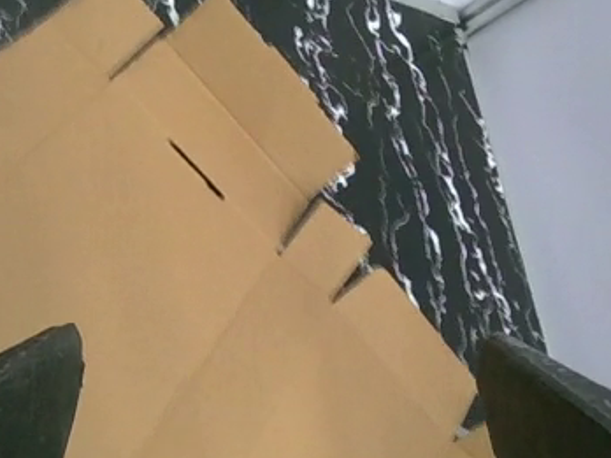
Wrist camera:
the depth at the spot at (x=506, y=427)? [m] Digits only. 0.127
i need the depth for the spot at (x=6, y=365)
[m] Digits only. 0.115
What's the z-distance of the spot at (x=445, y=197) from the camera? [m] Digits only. 0.721
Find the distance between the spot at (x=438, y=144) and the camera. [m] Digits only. 0.745
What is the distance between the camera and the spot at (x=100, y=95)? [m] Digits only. 0.489
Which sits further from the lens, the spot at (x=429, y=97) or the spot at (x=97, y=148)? spot at (x=429, y=97)
